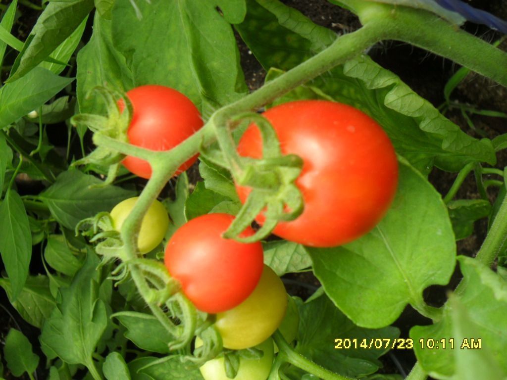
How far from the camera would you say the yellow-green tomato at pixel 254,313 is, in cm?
Approximately 24.1 centimetres.
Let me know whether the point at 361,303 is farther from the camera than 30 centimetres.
nope
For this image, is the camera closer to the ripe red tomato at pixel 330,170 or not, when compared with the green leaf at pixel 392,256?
yep
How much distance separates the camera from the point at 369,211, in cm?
It's roughly 20.6 centimetres from the lens.
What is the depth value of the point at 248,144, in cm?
It's about 20.7 centimetres away.
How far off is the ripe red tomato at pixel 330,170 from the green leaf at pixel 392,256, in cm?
Estimated: 4.9 centimetres.
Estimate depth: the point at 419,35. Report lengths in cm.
Estimated at 23.0 centimetres.
